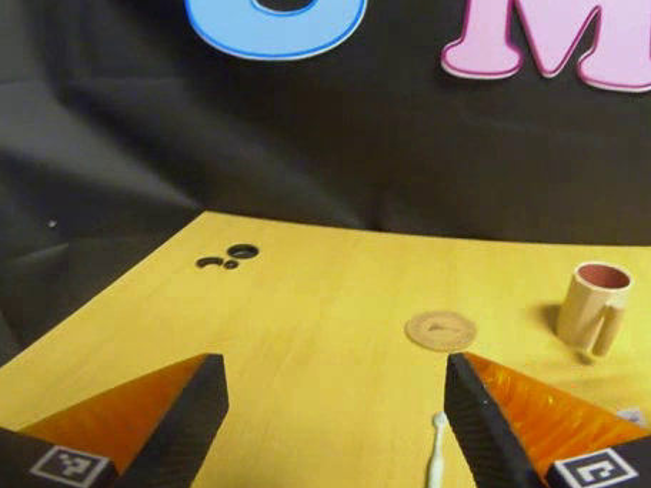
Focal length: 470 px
Prompt: What is the distance between the camera and the spot at pixel [648, 181]? I need it in cm.
Response: Approximately 63.6 centimetres.

Prompt: Please report the distance between the lens and the spot at pixel [426, 317]. I need it in cm.
Response: It's roughly 58.4 centimetres from the lens.

Prompt: distance camera the spot at pixel [436, 107]
I need it in cm.
Response: It's about 64.0 centimetres away.

